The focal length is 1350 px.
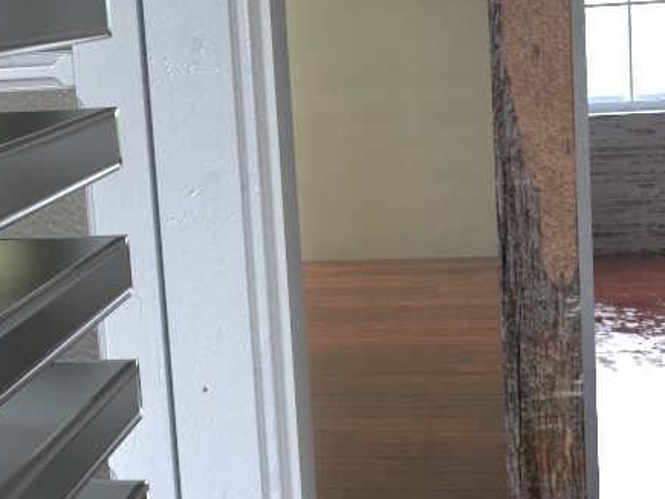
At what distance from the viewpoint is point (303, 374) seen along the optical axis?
1.60m

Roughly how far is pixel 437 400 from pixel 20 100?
4034 mm

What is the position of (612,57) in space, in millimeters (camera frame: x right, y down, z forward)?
(1587, -1094, 7760)

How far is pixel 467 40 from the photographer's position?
25.3ft

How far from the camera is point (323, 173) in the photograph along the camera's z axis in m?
7.99

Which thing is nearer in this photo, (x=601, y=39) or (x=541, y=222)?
(x=541, y=222)

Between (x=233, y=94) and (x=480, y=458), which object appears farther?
(x=480, y=458)

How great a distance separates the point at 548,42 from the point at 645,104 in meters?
6.86

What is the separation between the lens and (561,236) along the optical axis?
1.16 meters

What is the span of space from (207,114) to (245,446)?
1.23ft

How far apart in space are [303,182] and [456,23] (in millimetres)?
1286

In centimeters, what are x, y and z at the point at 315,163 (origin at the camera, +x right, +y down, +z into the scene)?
(-10, -51, 798)

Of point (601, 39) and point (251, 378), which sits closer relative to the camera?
point (251, 378)

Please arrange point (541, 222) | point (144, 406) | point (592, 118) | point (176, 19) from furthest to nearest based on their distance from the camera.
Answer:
1. point (592, 118)
2. point (144, 406)
3. point (176, 19)
4. point (541, 222)

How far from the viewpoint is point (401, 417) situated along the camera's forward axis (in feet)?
17.1

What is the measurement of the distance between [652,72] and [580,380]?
6840 millimetres

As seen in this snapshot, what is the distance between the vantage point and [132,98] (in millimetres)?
1475

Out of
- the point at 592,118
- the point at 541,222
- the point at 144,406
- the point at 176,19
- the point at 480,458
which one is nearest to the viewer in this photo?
the point at 541,222

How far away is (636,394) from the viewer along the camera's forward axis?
5349mm

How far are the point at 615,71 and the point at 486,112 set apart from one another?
762 mm

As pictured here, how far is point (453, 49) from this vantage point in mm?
7730

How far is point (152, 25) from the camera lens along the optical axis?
1.44m

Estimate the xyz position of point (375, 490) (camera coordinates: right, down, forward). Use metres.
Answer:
(0.14, 0.79, 4.51)
